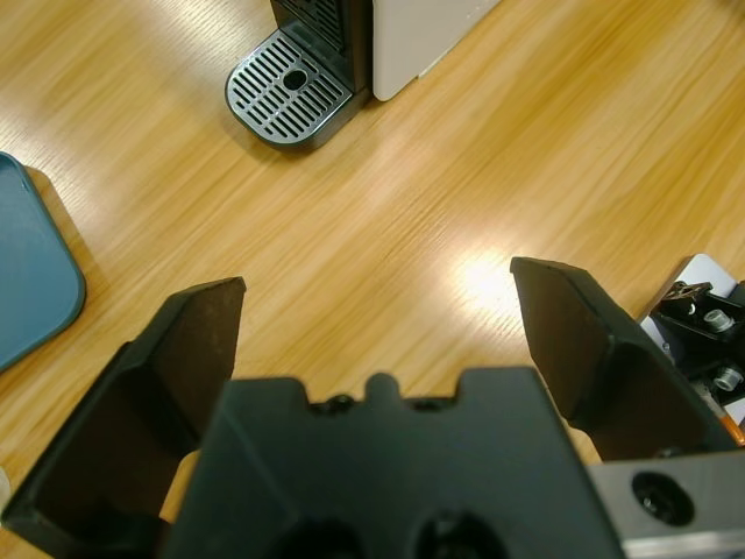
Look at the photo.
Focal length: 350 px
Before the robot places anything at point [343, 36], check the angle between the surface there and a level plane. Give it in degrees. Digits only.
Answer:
88
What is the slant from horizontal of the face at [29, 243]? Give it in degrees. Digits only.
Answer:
0
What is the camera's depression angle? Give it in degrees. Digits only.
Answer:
80
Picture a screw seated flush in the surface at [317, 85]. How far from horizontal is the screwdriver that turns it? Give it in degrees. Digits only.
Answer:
87
